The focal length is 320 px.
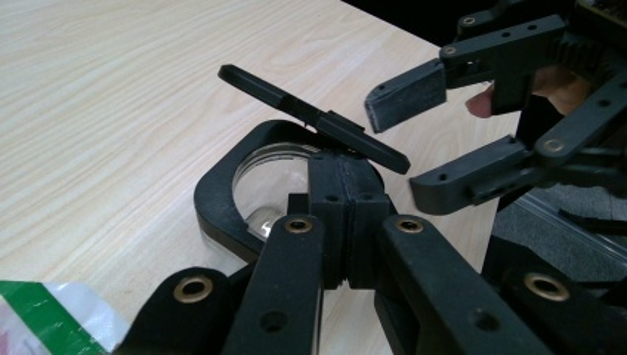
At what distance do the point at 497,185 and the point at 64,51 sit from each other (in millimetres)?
367

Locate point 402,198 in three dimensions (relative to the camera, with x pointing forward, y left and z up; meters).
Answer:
(0.264, -0.074, -0.017)

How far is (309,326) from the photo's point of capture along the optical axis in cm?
4.6

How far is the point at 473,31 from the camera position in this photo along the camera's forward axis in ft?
0.53

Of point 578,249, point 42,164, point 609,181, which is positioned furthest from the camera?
point 578,249

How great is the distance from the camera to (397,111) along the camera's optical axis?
15.9 centimetres

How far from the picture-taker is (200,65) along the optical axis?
319 millimetres

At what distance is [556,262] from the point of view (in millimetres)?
1057

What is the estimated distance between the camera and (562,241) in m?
1.11

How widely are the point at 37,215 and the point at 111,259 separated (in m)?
0.06

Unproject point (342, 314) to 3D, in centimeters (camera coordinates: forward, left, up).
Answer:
(19.8, -1.8, -8.5)

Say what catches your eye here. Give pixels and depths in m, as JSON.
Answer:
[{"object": "tilted lid", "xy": [314, 119], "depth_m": 0.153}, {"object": "black collar", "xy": [221, 185], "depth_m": 0.142}]

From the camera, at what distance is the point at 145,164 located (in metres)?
0.24

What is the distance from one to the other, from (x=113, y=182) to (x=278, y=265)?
0.21 m

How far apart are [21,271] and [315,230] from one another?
0.655 ft

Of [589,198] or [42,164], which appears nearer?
[42,164]

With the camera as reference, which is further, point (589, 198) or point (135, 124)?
point (589, 198)

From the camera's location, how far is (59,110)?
0.25m
